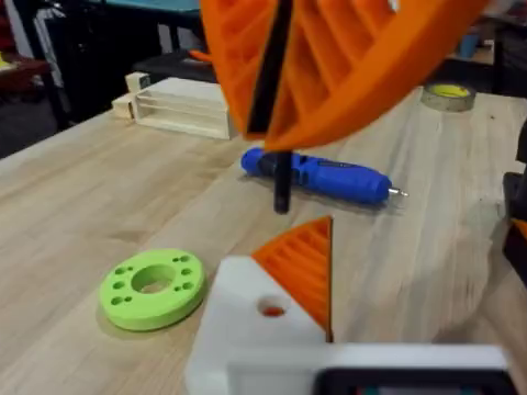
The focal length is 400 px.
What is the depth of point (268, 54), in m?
0.12
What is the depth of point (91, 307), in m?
0.36
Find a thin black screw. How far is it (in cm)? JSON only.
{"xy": [282, 180], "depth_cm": 12.0}
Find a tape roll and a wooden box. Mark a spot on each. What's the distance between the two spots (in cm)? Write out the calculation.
Tape roll: at (448, 98), depth ≈ 79.2 cm
Wooden box: at (183, 106), depth ≈ 66.6 cm
Gap across the image ≈ 48.2 cm
Depth gap = 79.2 - 66.6 = 12.6 cm
Distance = √(gap across the image² + depth gap²) = √(48.2² + 12.6²) = 49.8 cm
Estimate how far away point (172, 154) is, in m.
0.61
